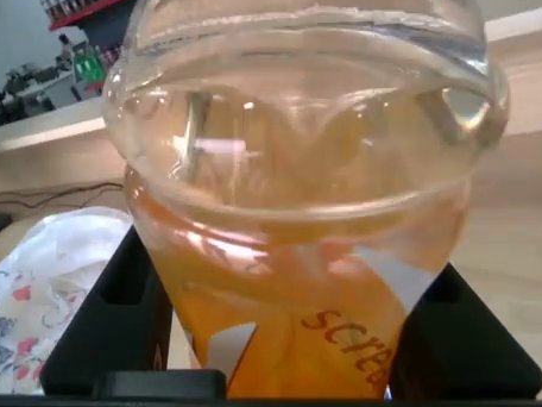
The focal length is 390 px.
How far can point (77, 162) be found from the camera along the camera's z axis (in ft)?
2.508

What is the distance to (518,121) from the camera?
0.417m

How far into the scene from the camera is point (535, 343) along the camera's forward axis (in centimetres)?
27.6

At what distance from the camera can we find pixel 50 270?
18.17 inches

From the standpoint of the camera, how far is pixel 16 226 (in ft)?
2.487

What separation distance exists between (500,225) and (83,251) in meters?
0.446

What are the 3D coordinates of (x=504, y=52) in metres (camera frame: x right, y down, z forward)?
(0.216, -0.140, 0.379)

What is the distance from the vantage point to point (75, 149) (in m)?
0.740

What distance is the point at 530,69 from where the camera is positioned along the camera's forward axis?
382mm

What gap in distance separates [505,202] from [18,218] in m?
0.865

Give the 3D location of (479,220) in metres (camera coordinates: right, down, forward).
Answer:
(0.194, 0.016, 0.379)

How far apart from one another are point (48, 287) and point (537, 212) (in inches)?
21.16

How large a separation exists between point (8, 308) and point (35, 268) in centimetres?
5.5

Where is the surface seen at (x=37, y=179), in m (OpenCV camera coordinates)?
(-0.552, -0.057, 0.871)

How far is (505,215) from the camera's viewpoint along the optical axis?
14.70 inches

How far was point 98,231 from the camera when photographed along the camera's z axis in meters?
0.437
